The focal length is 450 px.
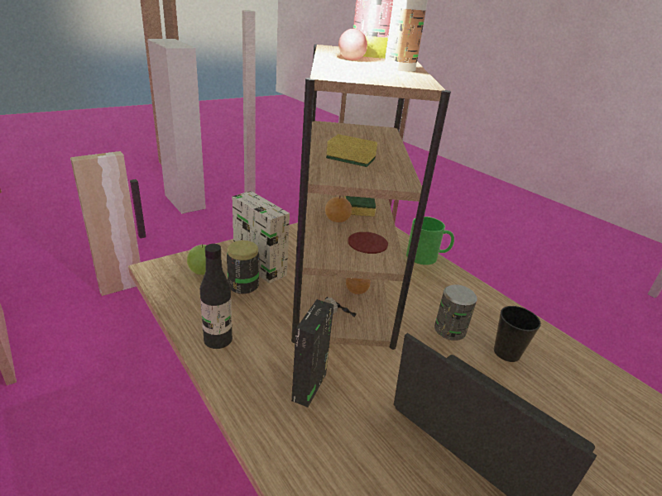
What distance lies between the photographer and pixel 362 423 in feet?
2.698

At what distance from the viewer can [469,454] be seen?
751mm

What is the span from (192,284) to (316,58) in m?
0.613

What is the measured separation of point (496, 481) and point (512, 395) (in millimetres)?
207

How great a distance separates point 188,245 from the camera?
8.549 ft

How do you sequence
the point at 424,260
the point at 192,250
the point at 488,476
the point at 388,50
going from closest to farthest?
the point at 488,476 < the point at 388,50 < the point at 192,250 < the point at 424,260

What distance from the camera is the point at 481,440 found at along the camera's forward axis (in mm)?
716

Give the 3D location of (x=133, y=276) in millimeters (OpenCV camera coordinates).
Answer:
(-502, 73, 1153)

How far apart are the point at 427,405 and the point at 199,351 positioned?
0.471m

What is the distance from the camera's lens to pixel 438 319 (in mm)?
1039

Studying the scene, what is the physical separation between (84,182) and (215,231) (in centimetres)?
96.1

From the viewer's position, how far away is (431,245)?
127.4 centimetres

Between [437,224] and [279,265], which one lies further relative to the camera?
[437,224]

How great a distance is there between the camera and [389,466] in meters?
0.754

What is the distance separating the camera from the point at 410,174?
882 mm

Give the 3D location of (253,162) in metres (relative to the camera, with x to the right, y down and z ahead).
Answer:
(-0.446, -0.494, 2.617)

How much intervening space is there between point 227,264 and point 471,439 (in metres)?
0.650

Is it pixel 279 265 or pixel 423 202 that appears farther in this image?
pixel 279 265

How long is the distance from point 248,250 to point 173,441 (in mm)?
865

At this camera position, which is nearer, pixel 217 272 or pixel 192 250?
pixel 217 272

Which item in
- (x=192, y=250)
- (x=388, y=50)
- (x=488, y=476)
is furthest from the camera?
(x=192, y=250)

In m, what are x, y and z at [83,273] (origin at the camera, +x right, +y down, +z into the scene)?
(-1.253, 0.128, 2.294)

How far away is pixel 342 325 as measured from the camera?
1024mm
